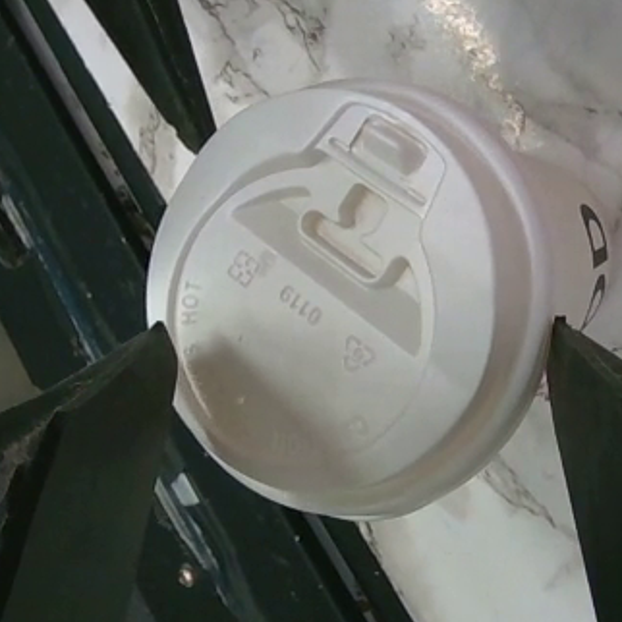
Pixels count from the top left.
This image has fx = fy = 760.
For the white lid, what's the left/right correction for the gripper? Say it as you would aloud. one millimetre to the left
How far forward is the white lid, measured from the fingertips along where the gripper points? Say it as you would aloud. seven millimetres
